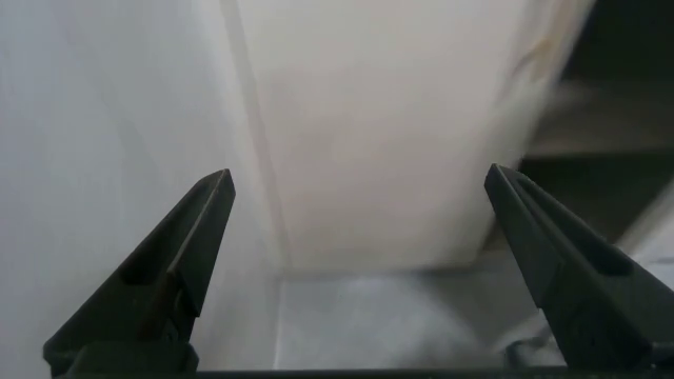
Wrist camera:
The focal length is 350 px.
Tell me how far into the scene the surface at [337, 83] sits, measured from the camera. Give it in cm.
41.7
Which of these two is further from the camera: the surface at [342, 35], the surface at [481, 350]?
surface at [481, 350]
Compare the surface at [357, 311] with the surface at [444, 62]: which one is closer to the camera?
surface at [444, 62]
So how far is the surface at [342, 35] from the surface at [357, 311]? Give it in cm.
60.3
